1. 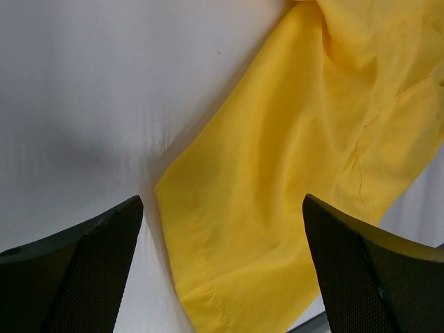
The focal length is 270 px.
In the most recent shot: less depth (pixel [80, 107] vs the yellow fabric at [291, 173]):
pixel [80, 107]
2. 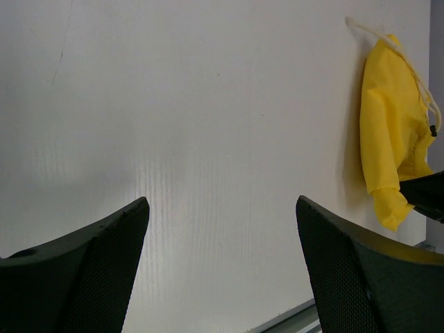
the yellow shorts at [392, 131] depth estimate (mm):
403
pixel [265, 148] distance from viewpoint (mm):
290
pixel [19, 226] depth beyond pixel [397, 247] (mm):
81
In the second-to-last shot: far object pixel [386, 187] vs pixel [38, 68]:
pixel [386, 187]
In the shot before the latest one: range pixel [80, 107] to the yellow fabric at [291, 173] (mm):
156
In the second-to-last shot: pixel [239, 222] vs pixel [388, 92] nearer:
pixel [239, 222]
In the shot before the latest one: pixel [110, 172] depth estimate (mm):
156
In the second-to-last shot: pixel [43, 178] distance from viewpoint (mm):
137
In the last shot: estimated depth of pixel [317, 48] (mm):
350
